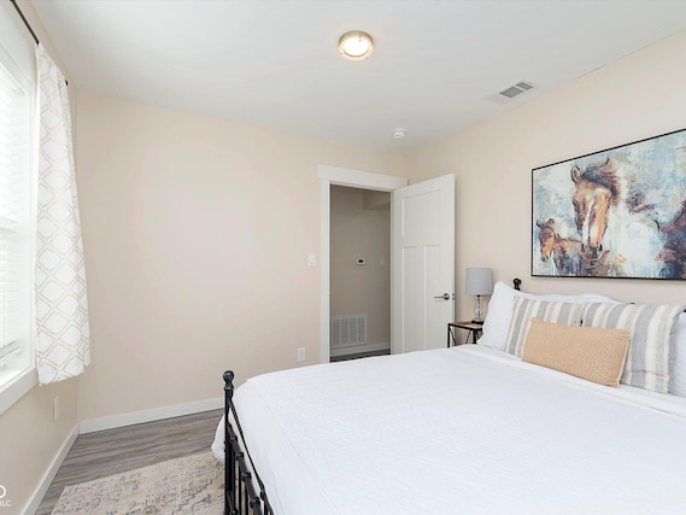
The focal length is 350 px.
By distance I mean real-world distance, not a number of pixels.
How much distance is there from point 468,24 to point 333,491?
2146 millimetres

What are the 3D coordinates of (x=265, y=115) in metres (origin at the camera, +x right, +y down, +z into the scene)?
(-0.64, -1.18, 2.91)

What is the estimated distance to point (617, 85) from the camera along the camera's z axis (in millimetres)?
2110

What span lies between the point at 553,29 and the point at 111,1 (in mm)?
2236

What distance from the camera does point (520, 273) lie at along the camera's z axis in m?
2.69

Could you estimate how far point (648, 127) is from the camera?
6.49 ft

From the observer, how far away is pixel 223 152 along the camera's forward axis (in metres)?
3.03

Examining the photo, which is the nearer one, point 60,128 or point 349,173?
point 60,128

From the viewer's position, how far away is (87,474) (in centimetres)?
204

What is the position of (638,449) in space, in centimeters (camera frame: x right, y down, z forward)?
(91, 59, 106)

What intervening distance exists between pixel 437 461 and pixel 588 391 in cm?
101

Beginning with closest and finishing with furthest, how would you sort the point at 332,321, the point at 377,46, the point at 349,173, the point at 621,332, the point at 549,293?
the point at 621,332 < the point at 377,46 < the point at 549,293 < the point at 349,173 < the point at 332,321

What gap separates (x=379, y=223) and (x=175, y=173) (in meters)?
3.04

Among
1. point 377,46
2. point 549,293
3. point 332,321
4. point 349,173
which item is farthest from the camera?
point 332,321

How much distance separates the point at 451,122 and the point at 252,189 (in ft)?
6.09

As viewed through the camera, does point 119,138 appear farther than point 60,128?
Yes

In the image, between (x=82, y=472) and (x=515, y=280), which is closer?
(x=82, y=472)

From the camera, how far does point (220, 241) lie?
301cm

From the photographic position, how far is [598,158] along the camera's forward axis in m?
2.18

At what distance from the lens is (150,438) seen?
8.06 feet

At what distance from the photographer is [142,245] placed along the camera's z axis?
8.99 ft

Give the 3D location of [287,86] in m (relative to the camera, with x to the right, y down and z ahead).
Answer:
(-0.39, -1.20, 2.44)

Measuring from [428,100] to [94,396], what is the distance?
332cm
